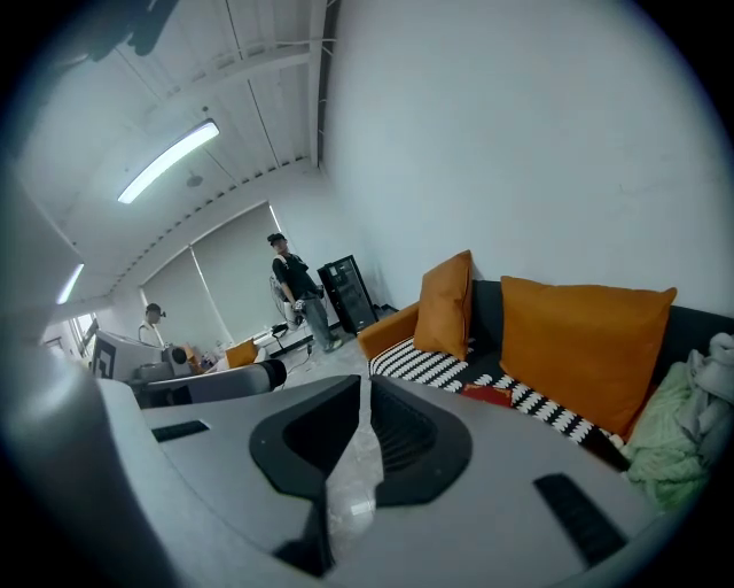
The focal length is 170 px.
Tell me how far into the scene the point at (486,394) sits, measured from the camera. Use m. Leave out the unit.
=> 0.46
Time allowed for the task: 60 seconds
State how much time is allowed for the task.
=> 60 seconds
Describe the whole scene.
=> A wide-angle view shows a white-walled room with a sofa on the right holding orange cushions, a black-and-white patterned cover and some crumpled fabric. Two people wearing caps are in the background, near large pale window blinds and a dark cabinet. Part of a gripper with dark jaws fills the foreground.
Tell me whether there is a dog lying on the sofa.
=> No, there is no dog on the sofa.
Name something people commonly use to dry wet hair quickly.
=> A hair dryer
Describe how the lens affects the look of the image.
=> The image has strong fisheye distortion, with dark, rounded corners.
